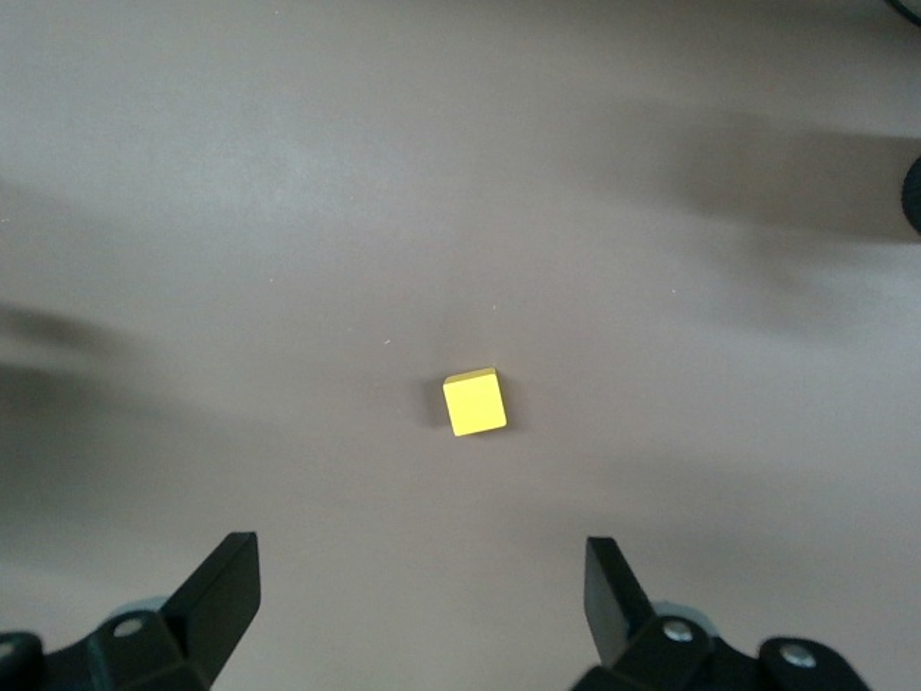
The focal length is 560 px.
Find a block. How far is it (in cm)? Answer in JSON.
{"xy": [474, 402], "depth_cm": 51.0}
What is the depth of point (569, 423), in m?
0.556
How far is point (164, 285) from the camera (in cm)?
55.9
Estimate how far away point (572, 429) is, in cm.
55.7
